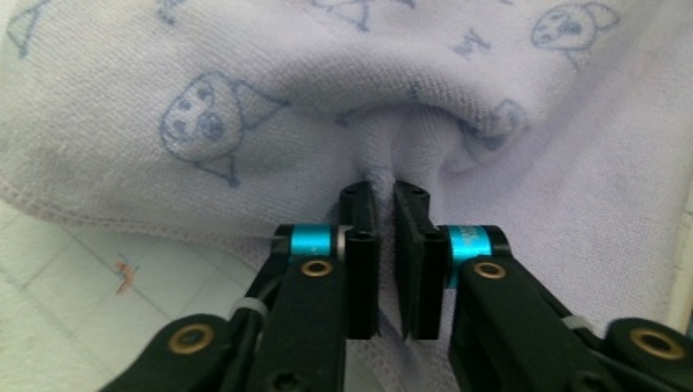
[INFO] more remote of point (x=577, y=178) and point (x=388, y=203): Point (x=577, y=178)
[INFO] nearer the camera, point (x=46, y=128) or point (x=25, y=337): Point (x=46, y=128)
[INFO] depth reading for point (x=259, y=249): 9.6 cm
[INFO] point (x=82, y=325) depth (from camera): 10.6 cm
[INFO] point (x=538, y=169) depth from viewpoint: 11.1 cm
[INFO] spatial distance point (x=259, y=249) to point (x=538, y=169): 8.9 cm
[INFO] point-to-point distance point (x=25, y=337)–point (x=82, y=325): 1.6 cm
